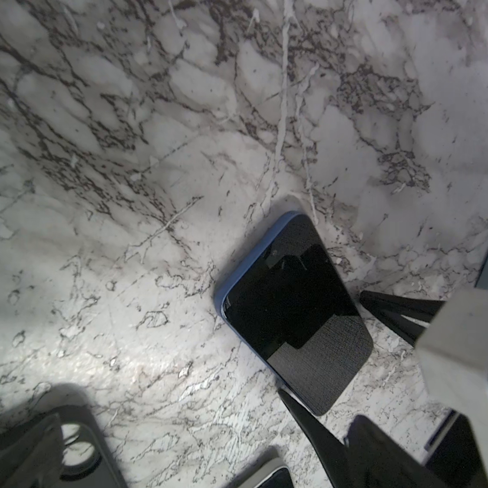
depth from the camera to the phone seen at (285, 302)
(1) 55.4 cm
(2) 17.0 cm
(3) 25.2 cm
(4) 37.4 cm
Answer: 2
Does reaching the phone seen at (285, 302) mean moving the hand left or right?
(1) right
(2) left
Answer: 1
